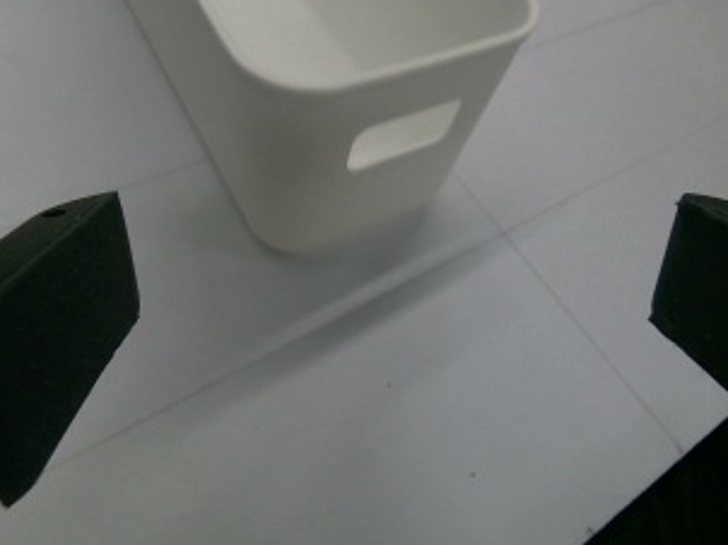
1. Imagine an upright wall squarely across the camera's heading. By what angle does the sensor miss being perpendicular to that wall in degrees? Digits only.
30
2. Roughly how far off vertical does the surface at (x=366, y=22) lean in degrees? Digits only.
0
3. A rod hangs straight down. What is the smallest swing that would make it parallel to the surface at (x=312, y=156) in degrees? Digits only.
6
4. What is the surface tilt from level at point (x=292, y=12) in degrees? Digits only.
6
